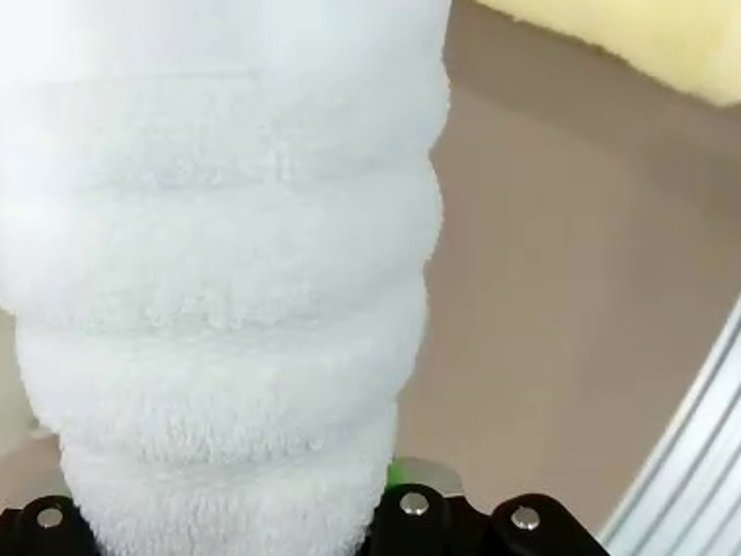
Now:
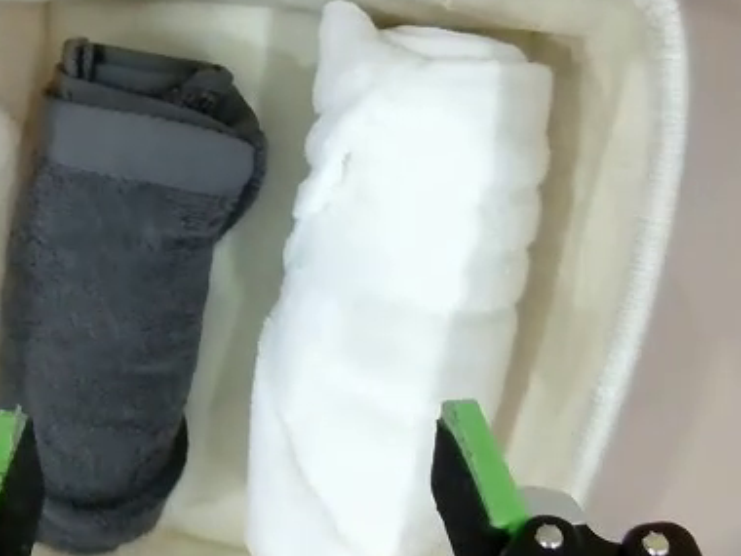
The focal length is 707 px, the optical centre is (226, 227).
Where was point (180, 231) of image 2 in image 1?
out of view
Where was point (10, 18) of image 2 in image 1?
out of view
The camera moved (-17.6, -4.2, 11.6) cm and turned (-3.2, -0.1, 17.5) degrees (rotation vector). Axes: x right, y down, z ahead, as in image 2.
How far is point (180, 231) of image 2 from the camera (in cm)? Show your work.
Match in image 1: out of view, so can't triangulate
Estimated depth ≈ 23.2 cm
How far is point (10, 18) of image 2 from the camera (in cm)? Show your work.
Match in image 1: out of view, so can't triangulate
Estimated depth ≈ 24.6 cm
